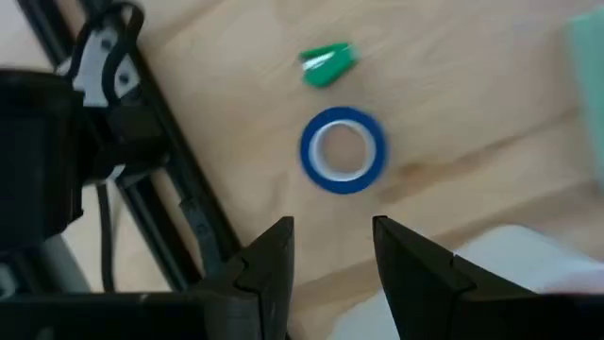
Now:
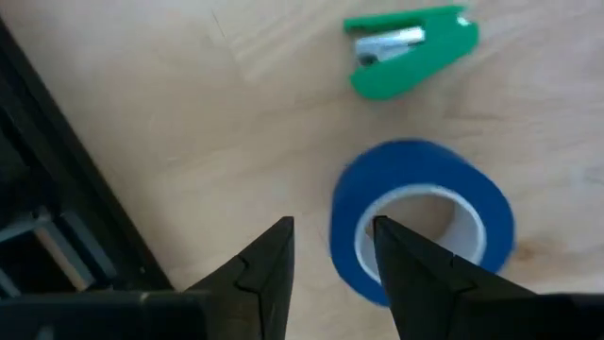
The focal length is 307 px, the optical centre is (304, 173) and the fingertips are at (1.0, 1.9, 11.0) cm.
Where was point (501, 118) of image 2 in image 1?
[382, 92]
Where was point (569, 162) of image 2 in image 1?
[422, 112]
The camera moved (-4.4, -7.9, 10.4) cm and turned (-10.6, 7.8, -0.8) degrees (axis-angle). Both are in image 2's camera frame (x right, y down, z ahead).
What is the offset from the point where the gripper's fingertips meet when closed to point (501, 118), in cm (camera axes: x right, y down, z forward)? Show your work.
In image 1: (382, 92)
Lens distortion: small
Without the rotation = (382, 92) rotated by (10.6, -7.8, 0.8) degrees = (344, 31)
Disparity in x = 344 - 501 = -157 px
Pixels from centre = 344 - 304 = 40 px
Depth = (focal length * move right - pixels from centre * move ahead) / disparity = (307 * (-4.4) - 40 * 10.4) / (-157) = (-1350.8 - 416) / (-157) = -1766.8 / (-157) = 11.3 cm
Right of the camera = (x - centre x) * depth / focal length = (501 - 304) * 11.3 / 307 = 7.3 cm
Down from the camera = (y - centre y) * depth / focal length = (118 - 173) * 11.3 / 307 = -2.0 cm
From the fingertips = (right, down, depth) - fingertips = (7.3, -2.0, 11.3) - (1.0, 1.9, 11.0) = (6.3, -3.9, 0.3) cm
Would closing now pinch that exact spot? no
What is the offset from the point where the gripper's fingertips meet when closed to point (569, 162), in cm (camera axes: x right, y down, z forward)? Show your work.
In image 1: (422, 112)
Lens distortion: small
Without the rotation = (422, 112) rotated by (10.6, -7.8, 0.8) degrees = (382, 55)
Disparity in x = 382 - 569 = -187 px
Pixels from centre = 382 - 304 = 78 px
Depth = (focal length * move right - pixels from centre * move ahead) / disparity = (307 * (-4.4) - 78 * 10.4) / (-187) = (-1350.8 - 811.2) / (-187) = -2162 / (-187) = 11.6 cm
Right of the camera ≈ 10.2 cm
Down from the camera ≈ -0.4 cm
From the fingertips = (right, down, depth) - fingertips = (10.2, -0.4, 11.6) - (1.0, 1.9, 11.0) = (9.2, -2.3, 0.6) cm
Would closing now pinch that exact spot? no
